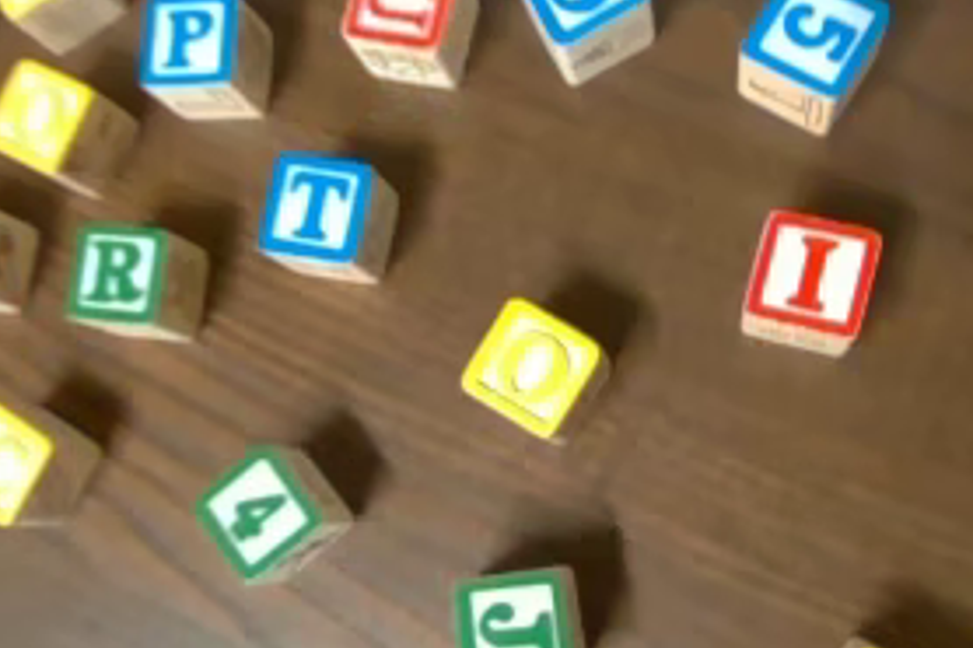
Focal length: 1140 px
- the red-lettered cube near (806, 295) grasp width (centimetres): 3
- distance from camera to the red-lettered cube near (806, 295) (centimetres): 30
